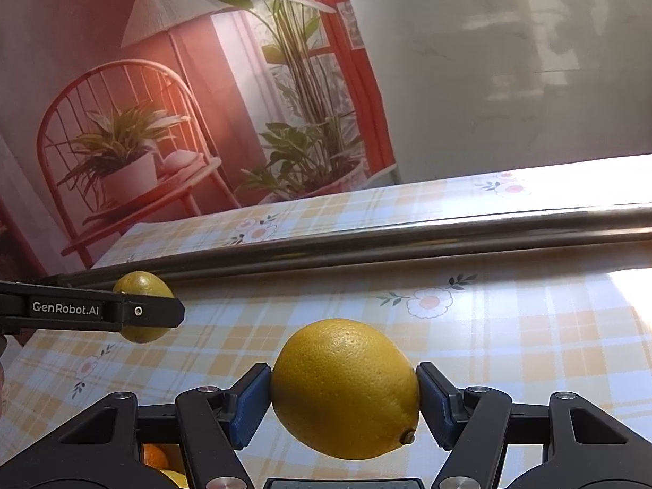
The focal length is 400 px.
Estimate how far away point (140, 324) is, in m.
0.201
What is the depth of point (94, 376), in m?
0.309
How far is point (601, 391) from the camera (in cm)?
16.8
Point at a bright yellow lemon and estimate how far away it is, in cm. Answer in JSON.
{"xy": [345, 387], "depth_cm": 11.7}
